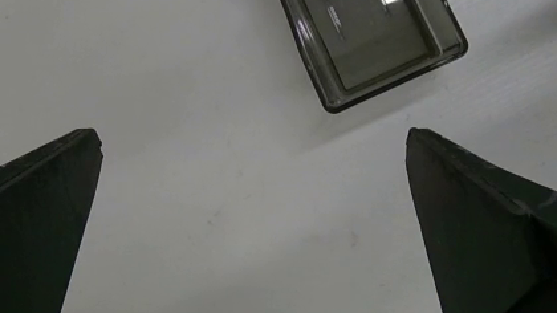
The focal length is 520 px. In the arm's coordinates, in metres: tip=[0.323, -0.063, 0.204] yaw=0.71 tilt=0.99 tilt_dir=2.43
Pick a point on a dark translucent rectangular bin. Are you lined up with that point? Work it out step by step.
Dark translucent rectangular bin: pixel (373, 21)
Where the gripper would land if lowered straight down: (323, 131)
Gap right in the picture ≈ 0.033 m
Gap up in the picture ≈ 0.069 m
Picture right, in the arm's axes = (cos(yaw), sin(yaw)) = (cos(0.71), sin(0.71)) = (0.758, 0.652)
Picture up, in the arm's axes = (-sin(yaw), cos(yaw)) = (-0.652, 0.758)
Move = gap right × picture right + gap up × picture up = 0.033 × (0.758, 0.652) + 0.069 × (-0.652, 0.758) = (-0.020, 0.074) m
Goal = tip + move = (0.323, -0.063) + (-0.020, 0.074) = (0.303, 0.011) m
Length of the move = √((-0.020)² + 0.074²) = 0.077 m
Lined up (within 0.02 m)? 0.077 ≥ 0.02, so no
